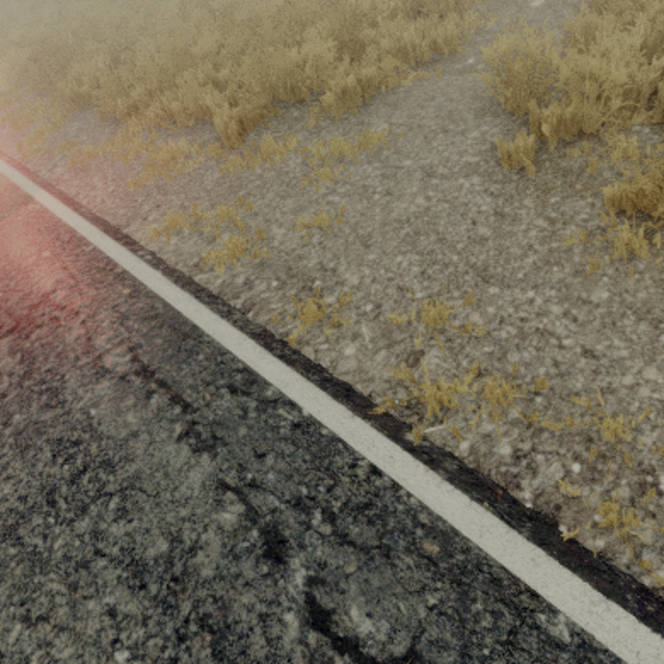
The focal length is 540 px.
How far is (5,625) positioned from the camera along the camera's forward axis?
2.92 metres

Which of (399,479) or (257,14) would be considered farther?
(257,14)

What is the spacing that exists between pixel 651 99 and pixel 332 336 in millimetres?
3588

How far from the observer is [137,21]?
1067 cm

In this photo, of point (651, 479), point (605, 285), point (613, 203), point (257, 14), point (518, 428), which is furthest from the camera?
point (257, 14)

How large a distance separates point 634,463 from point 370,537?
133 cm

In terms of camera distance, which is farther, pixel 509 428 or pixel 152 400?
pixel 152 400

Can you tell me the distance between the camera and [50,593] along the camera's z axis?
2.99 m

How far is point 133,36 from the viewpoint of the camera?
10.3 metres

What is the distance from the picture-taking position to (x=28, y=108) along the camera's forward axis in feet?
32.7

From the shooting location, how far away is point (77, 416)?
3.82 meters

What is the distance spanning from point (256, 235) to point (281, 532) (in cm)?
287

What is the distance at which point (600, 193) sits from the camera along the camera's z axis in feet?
13.6

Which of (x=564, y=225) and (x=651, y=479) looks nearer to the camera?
(x=651, y=479)

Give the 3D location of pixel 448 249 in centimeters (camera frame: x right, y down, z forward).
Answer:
(86, -65, 420)

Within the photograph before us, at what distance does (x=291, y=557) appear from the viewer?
9.28 ft

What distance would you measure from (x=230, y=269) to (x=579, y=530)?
3188 millimetres

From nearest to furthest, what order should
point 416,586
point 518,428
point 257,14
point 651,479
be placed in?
point 416,586
point 651,479
point 518,428
point 257,14

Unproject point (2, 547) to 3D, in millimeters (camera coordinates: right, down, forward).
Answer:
(-2004, 1293, 3245)

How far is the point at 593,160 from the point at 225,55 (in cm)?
559

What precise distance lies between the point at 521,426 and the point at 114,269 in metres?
3.78

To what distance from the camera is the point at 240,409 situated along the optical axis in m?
3.53

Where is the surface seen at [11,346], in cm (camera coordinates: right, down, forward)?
(-285, 12, 458)
